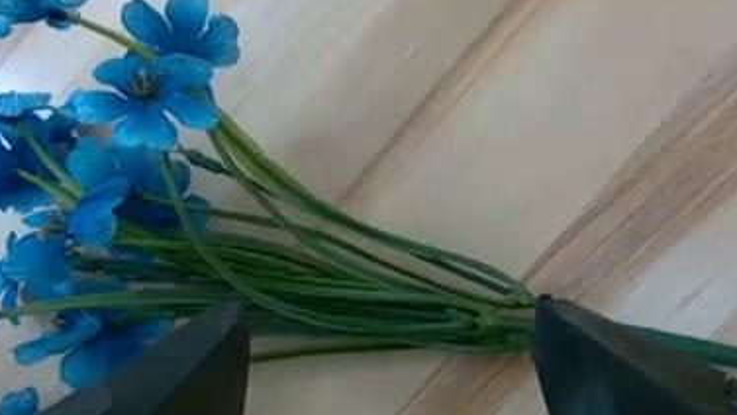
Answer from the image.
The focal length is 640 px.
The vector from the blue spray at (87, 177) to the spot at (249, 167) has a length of 47 mm.
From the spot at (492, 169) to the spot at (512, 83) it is 27 mm.
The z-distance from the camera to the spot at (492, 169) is 186 mm.
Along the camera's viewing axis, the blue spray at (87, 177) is 179 mm out.
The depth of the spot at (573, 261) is 175 mm.
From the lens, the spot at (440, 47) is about 197 mm away.
